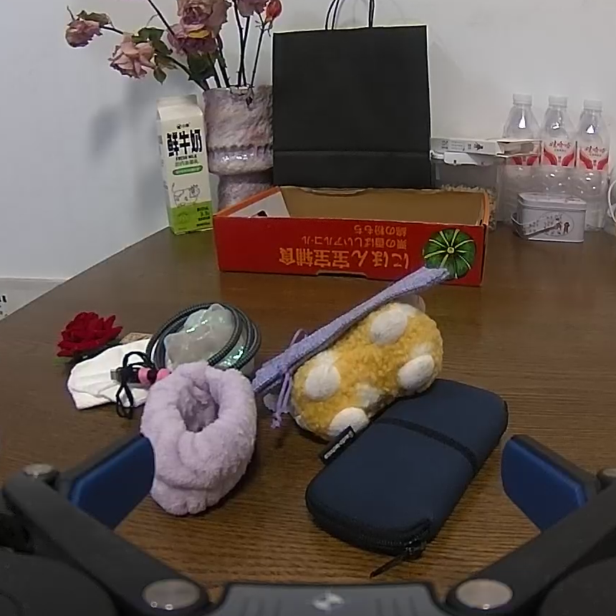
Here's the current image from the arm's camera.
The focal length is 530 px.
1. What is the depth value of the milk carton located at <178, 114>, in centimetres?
81.7 centimetres
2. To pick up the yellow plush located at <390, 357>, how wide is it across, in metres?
0.050 metres
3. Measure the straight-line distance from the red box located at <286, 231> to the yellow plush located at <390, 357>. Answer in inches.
13.5 inches
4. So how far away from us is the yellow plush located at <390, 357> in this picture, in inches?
12.3 inches
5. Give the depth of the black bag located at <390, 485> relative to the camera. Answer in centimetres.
25.6 centimetres
